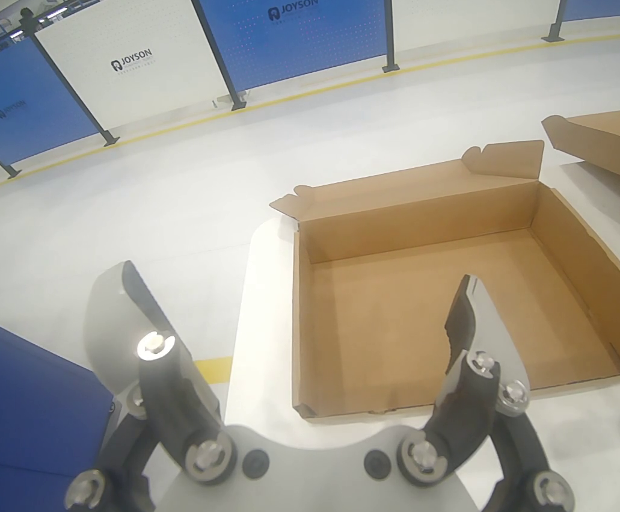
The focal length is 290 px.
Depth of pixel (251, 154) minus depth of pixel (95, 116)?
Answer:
Around -0.83 m.
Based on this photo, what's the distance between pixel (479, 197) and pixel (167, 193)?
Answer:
Around 2.23 m.
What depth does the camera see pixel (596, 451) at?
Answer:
Around 0.21 m.
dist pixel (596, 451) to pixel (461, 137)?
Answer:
Around 1.94 m.
